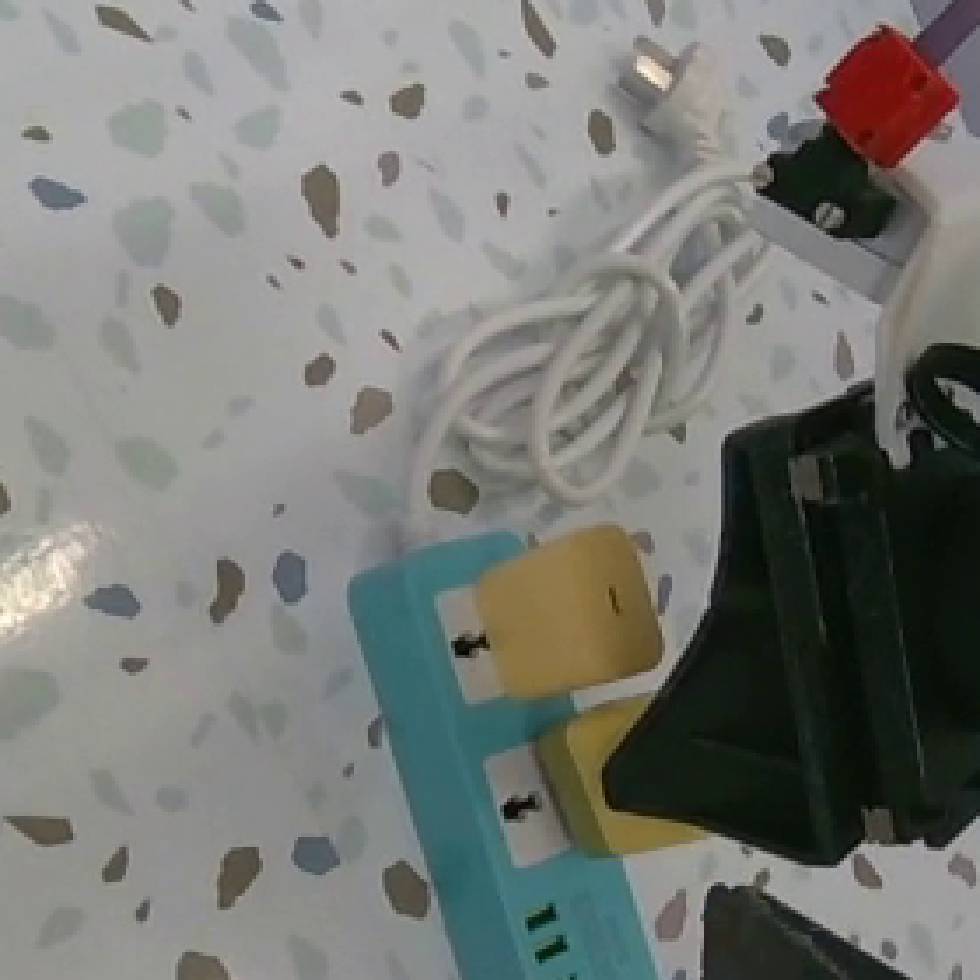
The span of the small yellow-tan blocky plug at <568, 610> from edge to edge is 48 mm.
